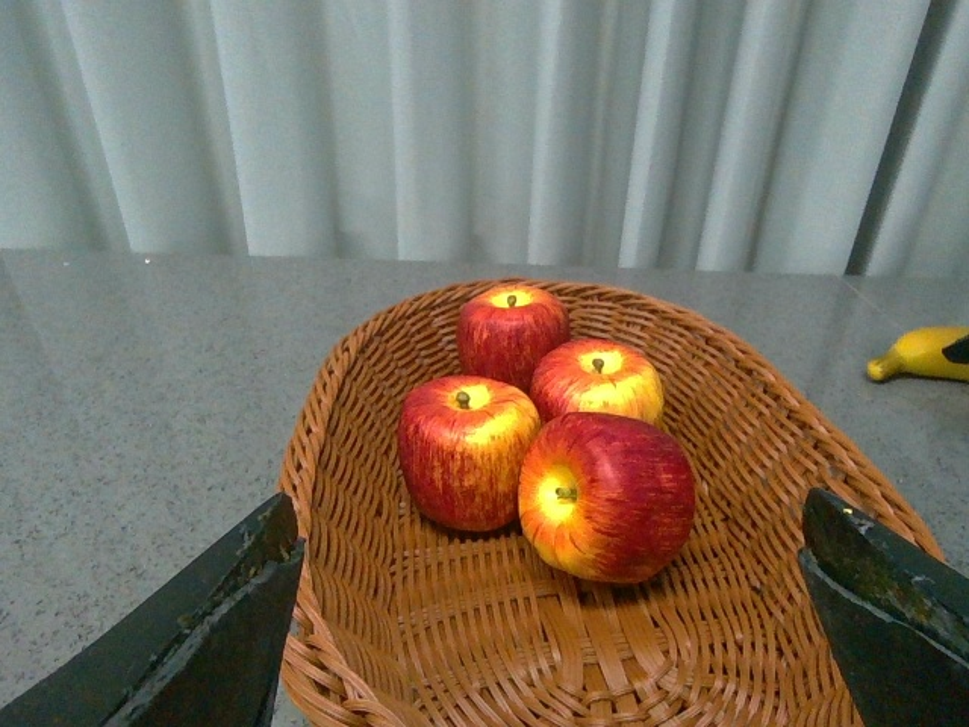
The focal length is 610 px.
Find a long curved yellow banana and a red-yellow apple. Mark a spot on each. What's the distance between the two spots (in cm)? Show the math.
Long curved yellow banana: pixel (913, 355), depth ≈ 43.6 cm
Red-yellow apple: pixel (607, 491), depth ≈ 22.0 cm
Difference in the image plane ≈ 27.4 cm
Depth difference = 43.6 - 22.0 = 21.6 cm
Straight-line distance = √(difference in the image plane² + depth difference²) = √(27.4² + 21.6²) = 34.9 cm
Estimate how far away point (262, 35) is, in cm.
55.7
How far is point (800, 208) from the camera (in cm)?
63.1
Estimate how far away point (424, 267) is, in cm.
63.7
